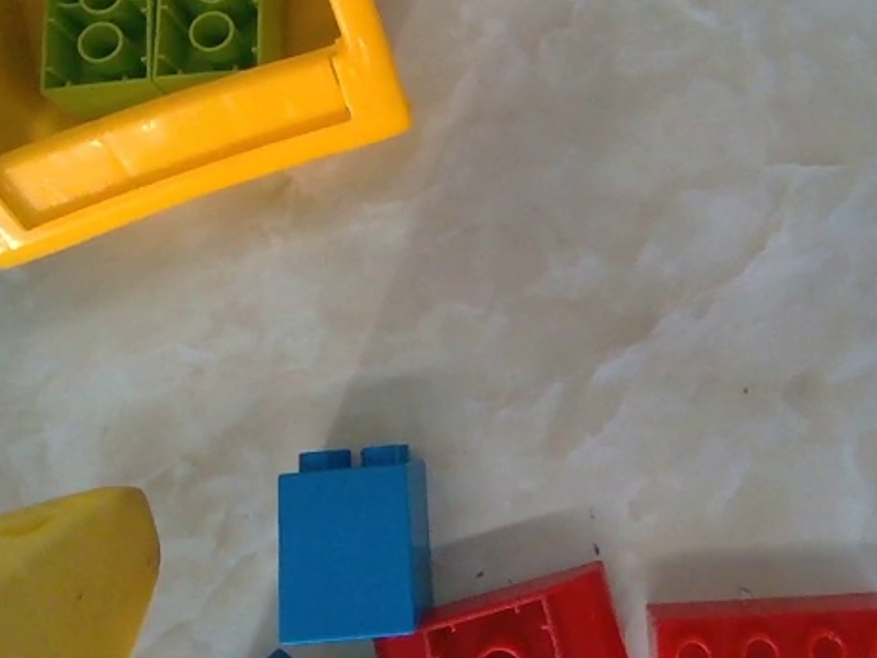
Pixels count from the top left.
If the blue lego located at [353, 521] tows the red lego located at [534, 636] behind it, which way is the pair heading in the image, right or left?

Left.

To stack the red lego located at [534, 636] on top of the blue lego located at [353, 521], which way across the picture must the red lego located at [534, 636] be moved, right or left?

Left.

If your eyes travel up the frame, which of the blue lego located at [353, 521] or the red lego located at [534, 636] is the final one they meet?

The blue lego.

